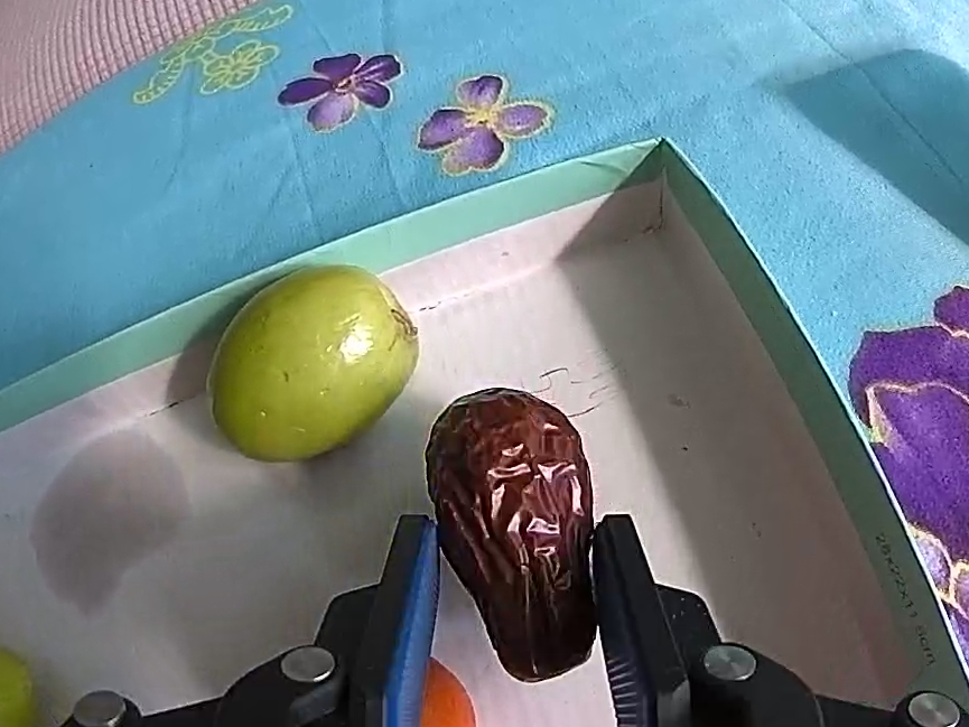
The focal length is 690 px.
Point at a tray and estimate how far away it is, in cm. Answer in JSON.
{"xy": [771, 314], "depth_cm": 13.3}
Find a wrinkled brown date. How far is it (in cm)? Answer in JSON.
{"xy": [518, 531], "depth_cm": 11.2}
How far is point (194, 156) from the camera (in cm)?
23.1
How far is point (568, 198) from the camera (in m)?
0.162
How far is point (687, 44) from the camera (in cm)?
21.2
